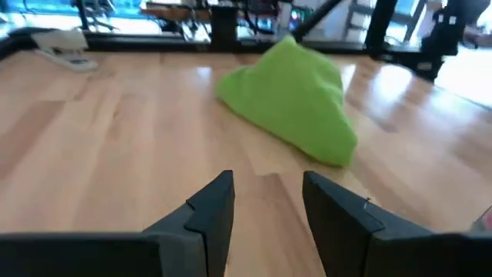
Input: What's the distance between the gripper's fingertips and the microfiber cloth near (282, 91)? A rough figure will do.
Output: 16 centimeters.
